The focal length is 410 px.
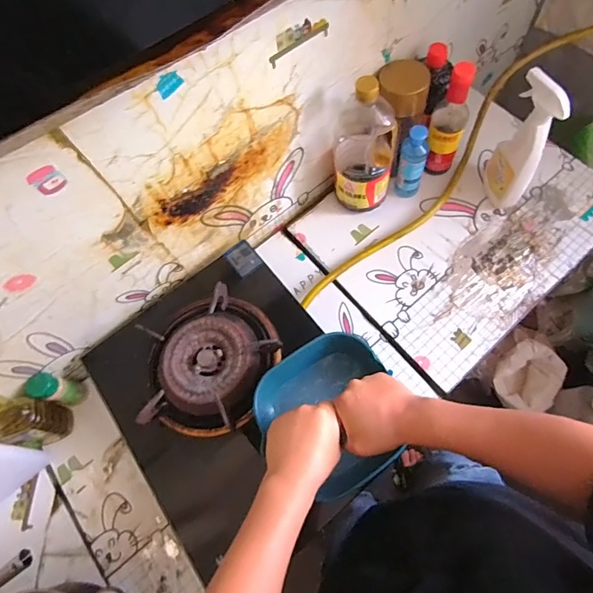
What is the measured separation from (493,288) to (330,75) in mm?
471

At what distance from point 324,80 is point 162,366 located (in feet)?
1.64

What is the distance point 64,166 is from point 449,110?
597mm

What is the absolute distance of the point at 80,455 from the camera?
0.73 m

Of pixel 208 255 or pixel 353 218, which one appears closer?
pixel 208 255

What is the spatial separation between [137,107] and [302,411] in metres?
0.39

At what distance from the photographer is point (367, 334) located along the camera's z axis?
0.74m

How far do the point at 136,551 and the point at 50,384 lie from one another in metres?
0.29

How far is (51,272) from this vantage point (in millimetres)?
546

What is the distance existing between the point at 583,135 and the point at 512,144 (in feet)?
1.33

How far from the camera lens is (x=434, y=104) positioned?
2.341 ft

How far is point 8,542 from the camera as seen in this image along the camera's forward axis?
2.350 feet

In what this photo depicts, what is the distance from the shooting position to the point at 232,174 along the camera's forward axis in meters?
0.63

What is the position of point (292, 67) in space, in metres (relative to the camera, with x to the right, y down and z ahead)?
(-0.004, -0.320, 0.539)

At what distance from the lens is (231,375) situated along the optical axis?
0.62m

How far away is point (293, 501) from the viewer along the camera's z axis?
1.363ft

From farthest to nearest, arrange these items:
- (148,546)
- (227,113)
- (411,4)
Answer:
(148,546) → (411,4) → (227,113)

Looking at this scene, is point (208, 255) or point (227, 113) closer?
point (227, 113)

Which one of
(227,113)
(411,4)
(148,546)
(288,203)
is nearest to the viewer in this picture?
(227,113)

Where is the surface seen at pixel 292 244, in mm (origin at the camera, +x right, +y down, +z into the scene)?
(-4, -109, 811)

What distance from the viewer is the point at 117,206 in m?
0.53

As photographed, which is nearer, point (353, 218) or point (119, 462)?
point (119, 462)

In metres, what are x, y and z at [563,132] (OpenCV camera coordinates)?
(0.655, -0.406, 0.925)
